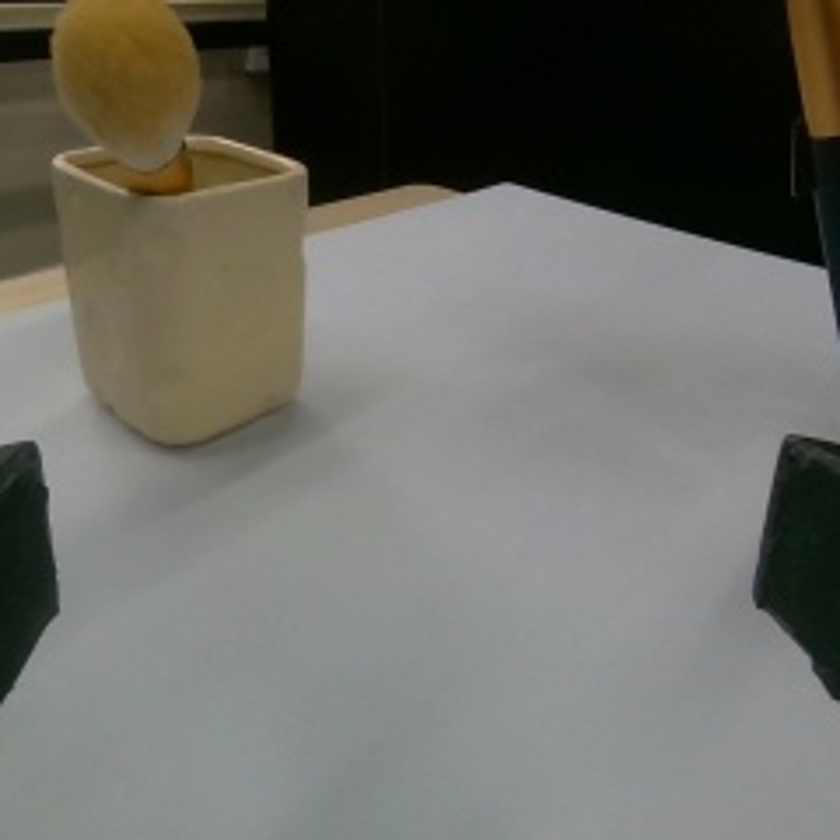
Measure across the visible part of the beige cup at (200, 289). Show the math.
True size ≈ 9.5 cm
Opposite edges: (72, 302), (302, 279)
Size in pixels = √((302 - 72)² + (302 - 279)²) = 231 px
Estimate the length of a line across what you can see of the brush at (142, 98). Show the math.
True size ≈ 4.0 cm
Opposite edges: (61, 98), (197, 98)
Size in pixels = 197 - 61 = 136 px
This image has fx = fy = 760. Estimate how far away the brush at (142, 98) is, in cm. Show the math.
Distance from the camera = focal length × true size / size in pixels = 760 × 4.0 / 136 = 22.4 cm
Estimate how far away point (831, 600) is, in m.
0.078
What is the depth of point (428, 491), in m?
0.303
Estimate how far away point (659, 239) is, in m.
0.585
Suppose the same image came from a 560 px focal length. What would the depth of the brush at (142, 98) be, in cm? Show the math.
Distance from the camera = focal length × true size / size in pixels = 560 × 4.0 / 136 = 16.5 cm
